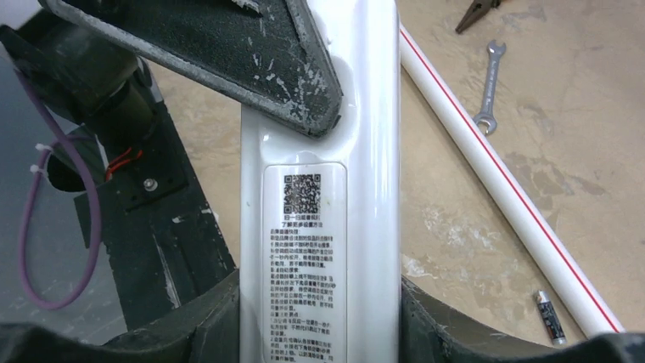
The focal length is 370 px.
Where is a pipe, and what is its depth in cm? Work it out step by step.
Location: (500, 176)
Edges: (490, 194), (514, 177)
Size in the image = sqrt((514 - 490)**2 + (194 - 177)**2) = 29 px
True size ~ 2.5 cm
Distance = focal length * true size / size in the image = 370 * 2.5 / 29 = 31.9 cm
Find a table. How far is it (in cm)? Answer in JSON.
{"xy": [636, 127], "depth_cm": 37.0}
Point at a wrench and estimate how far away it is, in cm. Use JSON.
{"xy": [490, 85], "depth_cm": 40.4}
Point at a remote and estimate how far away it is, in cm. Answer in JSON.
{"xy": [372, 212], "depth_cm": 10.2}
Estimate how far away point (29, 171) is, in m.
0.410
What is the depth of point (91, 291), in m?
0.344
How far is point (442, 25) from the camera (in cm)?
45.4
